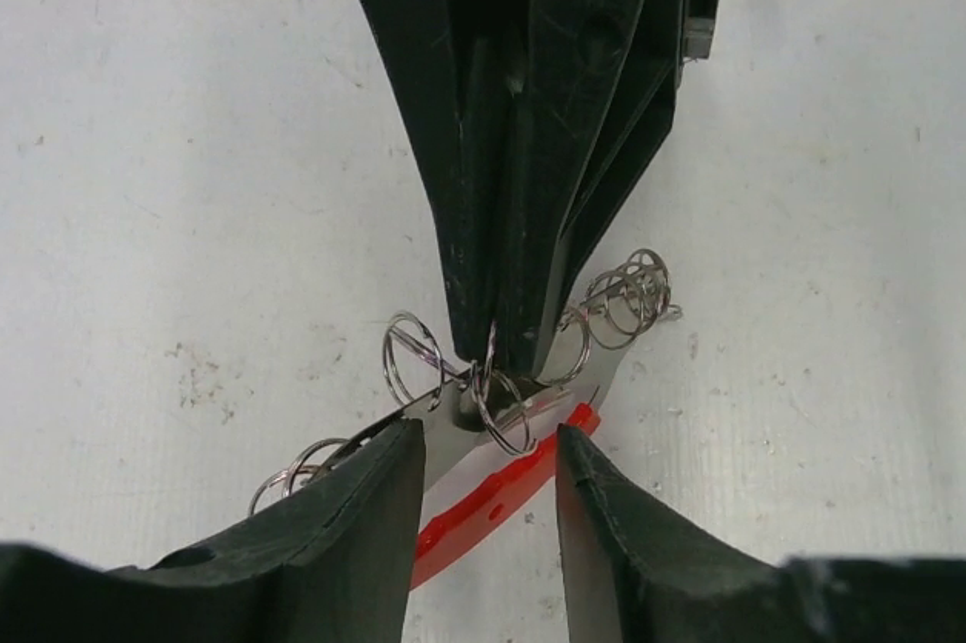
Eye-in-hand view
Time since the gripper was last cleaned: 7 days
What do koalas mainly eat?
Eucalyptus leaves
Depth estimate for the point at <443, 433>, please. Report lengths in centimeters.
Somewhere near 16.5 cm.
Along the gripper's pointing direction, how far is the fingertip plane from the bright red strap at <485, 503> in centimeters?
0.9 cm more.
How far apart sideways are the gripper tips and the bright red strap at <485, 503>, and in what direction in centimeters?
Should be 0.2 cm left.
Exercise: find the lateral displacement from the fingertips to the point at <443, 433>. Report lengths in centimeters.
From here, 1.1 cm left.
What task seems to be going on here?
Gripping or handling a metal object with rings
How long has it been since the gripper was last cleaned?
It has been 7 days since the gripper was last cleaned.
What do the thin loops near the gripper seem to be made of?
They seem to be made of metal wire.
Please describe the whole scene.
Black gripper parts reach in from the top and bottom of the view over a pale, scuffed surface. Between them is a shiny silver strip with several thin wire rings or loops along it, next to a bright red strip.
